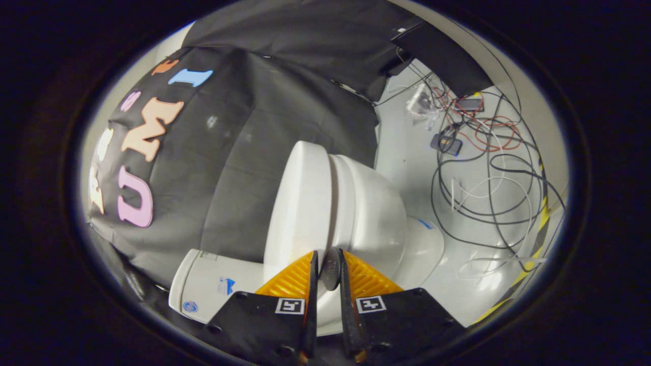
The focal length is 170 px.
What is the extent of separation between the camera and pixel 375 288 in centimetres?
8.3

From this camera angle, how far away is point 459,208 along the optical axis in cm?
34.6

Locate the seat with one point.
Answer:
[339, 198]

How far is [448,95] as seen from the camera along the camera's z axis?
0.376 metres

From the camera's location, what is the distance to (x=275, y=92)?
2.180 feet

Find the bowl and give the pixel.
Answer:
(376,208)

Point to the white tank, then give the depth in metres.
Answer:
(213, 284), 0.293 metres

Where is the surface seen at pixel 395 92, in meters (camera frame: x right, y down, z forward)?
(0.381, -0.643, 0.742)

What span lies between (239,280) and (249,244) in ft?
0.880

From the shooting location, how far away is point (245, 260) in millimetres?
598

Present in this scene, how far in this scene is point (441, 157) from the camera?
44.1cm

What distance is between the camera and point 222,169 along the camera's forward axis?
1.901 feet

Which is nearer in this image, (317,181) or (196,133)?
(317,181)

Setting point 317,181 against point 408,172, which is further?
point 408,172

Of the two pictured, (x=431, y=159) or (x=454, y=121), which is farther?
(x=431, y=159)

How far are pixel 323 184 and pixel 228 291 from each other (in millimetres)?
435

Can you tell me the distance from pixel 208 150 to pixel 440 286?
963 mm

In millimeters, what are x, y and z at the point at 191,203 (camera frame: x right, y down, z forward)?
(-571, 64, 517)

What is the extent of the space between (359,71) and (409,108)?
48.9 cm

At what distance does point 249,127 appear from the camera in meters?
0.626
